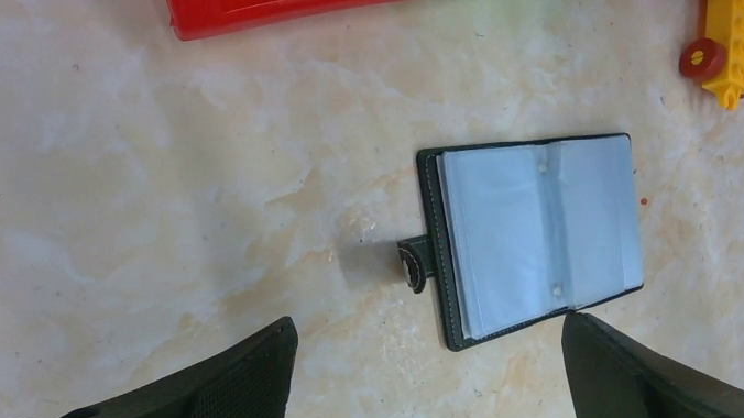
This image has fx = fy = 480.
Do you think the card holder seen at 536,235 is too wide for the gripper fingers if they open to 0.05 m?
a. Yes b. No
Answer: a. Yes
Keeping the card holder seen at 536,235 where it is, which way must the yellow toy be moved to reach it, right or left?
a. left b. right
Answer: a. left
If the card holder seen at 536,235 is your reference, is the yellow toy up or down in this image?
a. up b. down
Answer: a. up
